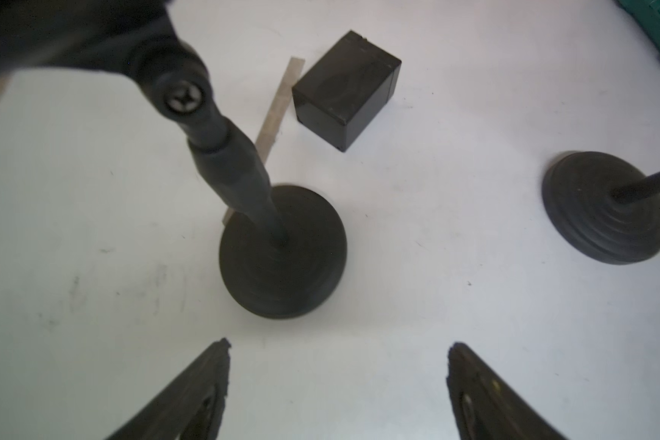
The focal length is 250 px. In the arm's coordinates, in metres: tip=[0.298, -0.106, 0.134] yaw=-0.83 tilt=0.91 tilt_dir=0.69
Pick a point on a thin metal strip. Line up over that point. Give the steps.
Thin metal strip: at (280, 103)
Spot straight below the gripper: (330, 348)
Gap right in the image ≈ -0.062 m
Gap up in the image ≈ 0.244 m
Image right, in the arm's axes = (cos(yaw), sin(yaw)) = (cos(-0.83), sin(-0.83)) = (0.675, -0.738)
Image up, in the arm's axes = (-sin(yaw), cos(yaw)) = (0.738, 0.675)
Move = gap right · image right + gap up · image up = -0.062 · (0.675, -0.738) + 0.244 · (0.738, 0.675) = (0.138, 0.210) m
Goal = tip + move = (0.298, -0.106) + (0.138, 0.210) = (0.436, 0.104) m
Length of the move = √(0.138² + 0.210²) = 0.251 m
Lined up already (within 0.02 m)? 0.251 ≥ 0.02, so no
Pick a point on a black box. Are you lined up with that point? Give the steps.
Black box: at (344, 89)
Spot straight below the gripper: (330, 348)
Gap right in the image ≈ 0.010 m
Gap up in the image ≈ 0.217 m
Image right, in the arm's axes = (cos(yaw), sin(yaw)) = (cos(-0.83), sin(-0.83)) = (0.675, -0.738)
Image up, in the arm's axes = (-sin(yaw), cos(yaw)) = (0.738, 0.675)
Move = gap right · image right + gap up · image up = 0.010 · (0.675, -0.738) + 0.217 · (0.738, 0.675) = (0.167, 0.139) m
Goal = tip + move = (0.298, -0.106) + (0.167, 0.139) = (0.465, 0.033) m
Length of the move = √(0.167² + 0.139²) = 0.217 m
Lined up (within 0.02 m)? 0.217 ≥ 0.02, so no
